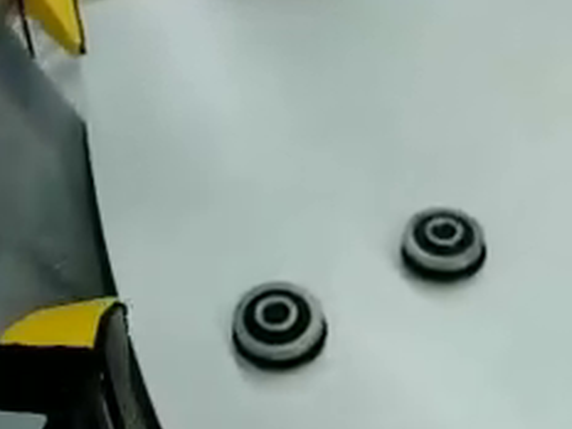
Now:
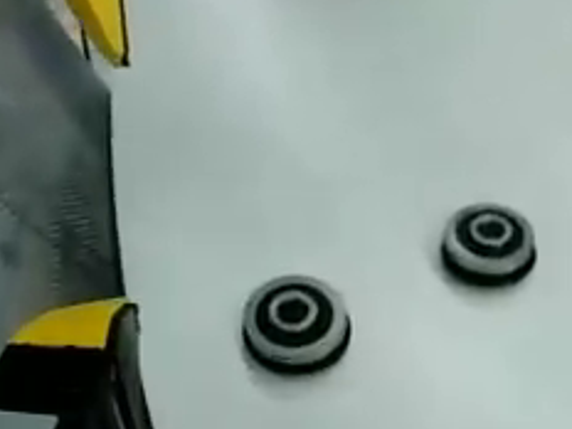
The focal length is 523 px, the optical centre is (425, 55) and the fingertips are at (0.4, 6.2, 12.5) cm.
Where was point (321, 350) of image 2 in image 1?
[302, 347]
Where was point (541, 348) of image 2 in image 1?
[501, 343]
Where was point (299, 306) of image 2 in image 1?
[281, 309]
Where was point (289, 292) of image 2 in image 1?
[272, 296]
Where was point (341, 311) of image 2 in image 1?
[318, 312]
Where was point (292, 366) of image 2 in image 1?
[277, 361]
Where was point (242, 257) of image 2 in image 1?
[221, 264]
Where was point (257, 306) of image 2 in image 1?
[244, 311]
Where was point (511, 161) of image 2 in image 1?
[461, 167]
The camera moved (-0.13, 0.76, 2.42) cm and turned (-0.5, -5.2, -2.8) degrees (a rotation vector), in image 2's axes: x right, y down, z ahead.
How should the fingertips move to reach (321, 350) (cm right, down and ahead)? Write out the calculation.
Match in image 1: (302, 347)
Lens distortion: too large to triangulate
Depth ≈ 17.1 cm
Right of the camera ≈ -3.9 cm
Down from the camera ≈ 11.1 cm
Offset = (right, down, depth) - fingertips = (-3.9, 11.1, 17.1) - (0.4, 6.2, 12.5) = (-4.3, 4.9, 4.6) cm
Between the fingers? no
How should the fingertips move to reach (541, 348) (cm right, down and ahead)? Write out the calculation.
Match in image 1: (501, 343)
Lens distortion: too large to triangulate
Depth ≈ 19.3 cm
Right of the camera ≈ 4.9 cm
Down from the camera ≈ 12.5 cm
Offset = (right, down, depth) - fingertips = (4.9, 12.5, 19.3) - (0.4, 6.2, 12.5) = (4.5, 6.3, 6.8) cm
Between the fingers? no
